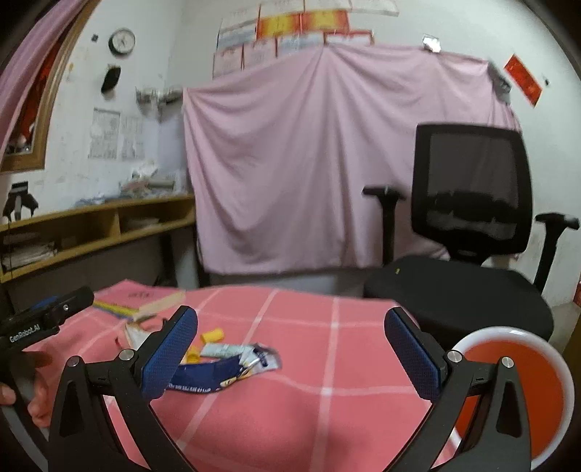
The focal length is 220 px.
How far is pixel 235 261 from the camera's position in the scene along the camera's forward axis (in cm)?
114.9

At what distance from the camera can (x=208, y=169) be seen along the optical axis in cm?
106.9

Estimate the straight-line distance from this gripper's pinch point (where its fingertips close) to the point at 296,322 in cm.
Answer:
17.0

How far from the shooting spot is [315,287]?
3.645ft

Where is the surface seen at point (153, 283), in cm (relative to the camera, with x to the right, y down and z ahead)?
(-86.4, 26.2, 123.0)

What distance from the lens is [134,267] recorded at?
108.1 centimetres

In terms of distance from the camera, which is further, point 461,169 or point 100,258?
point 100,258

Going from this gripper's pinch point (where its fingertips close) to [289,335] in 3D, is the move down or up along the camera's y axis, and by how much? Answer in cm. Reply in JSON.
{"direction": "down", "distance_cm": 7.8}

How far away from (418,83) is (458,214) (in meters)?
0.71

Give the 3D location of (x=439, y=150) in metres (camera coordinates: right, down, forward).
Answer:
(0.530, -0.324, 0.605)

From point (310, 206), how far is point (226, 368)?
0.89 m

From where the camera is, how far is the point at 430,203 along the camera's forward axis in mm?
643

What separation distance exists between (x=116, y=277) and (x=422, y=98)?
1.83 metres

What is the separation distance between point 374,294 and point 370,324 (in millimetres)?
183

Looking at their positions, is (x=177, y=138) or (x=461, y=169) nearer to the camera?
(x=461, y=169)

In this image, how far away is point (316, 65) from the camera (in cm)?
85.4

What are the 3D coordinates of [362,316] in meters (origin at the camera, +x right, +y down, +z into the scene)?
(0.102, 0.103, 0.284)

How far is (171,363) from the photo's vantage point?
0.07 meters

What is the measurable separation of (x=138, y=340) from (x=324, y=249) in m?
0.91

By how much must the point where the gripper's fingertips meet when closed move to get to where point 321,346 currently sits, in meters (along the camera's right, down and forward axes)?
(0.037, 0.083, 0.107)

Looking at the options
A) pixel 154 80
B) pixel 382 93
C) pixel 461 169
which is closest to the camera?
pixel 461 169

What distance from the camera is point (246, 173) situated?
1061 millimetres

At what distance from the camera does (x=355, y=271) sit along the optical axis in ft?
3.38

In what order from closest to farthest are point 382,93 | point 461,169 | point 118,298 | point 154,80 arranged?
point 118,298 → point 461,169 → point 382,93 → point 154,80

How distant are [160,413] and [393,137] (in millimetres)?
1125

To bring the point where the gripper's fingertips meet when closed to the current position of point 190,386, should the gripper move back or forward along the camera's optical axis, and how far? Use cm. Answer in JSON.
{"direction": "forward", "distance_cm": 2.9}

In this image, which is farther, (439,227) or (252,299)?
(439,227)
